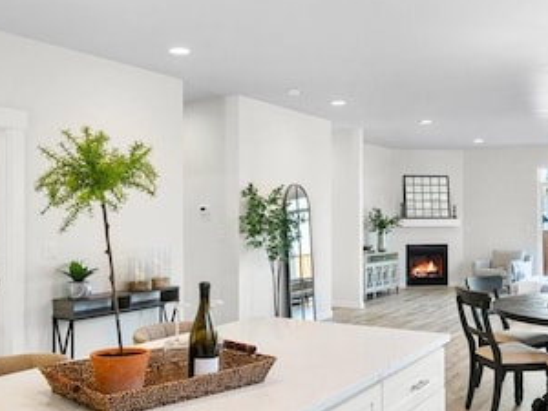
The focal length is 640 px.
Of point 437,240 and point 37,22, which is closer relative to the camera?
point 37,22

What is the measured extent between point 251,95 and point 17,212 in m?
2.97

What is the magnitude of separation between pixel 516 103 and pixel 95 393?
6.67m

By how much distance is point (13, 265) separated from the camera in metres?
4.46

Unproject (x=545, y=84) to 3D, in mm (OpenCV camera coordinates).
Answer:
(2625, -1165, 6201)

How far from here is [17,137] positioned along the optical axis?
450 centimetres

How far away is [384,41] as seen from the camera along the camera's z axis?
15.4ft

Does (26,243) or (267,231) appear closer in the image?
(26,243)

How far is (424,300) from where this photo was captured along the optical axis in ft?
34.0

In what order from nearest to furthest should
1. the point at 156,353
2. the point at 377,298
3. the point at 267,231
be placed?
1. the point at 156,353
2. the point at 267,231
3. the point at 377,298

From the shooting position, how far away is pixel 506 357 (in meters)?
4.13

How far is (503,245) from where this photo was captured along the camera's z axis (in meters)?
12.1

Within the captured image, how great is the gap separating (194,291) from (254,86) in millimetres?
2175

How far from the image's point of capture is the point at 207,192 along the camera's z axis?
22.4ft

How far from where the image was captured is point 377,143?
1129 cm

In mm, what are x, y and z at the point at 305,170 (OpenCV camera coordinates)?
(392, -424, 7838)

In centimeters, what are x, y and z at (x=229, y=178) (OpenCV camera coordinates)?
(-47, -28, 665)

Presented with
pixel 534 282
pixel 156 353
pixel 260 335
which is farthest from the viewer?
pixel 534 282

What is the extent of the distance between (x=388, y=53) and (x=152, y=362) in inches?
146

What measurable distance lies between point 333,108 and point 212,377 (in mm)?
6038

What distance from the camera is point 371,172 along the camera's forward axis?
1148 cm

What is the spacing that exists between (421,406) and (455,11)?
266 cm
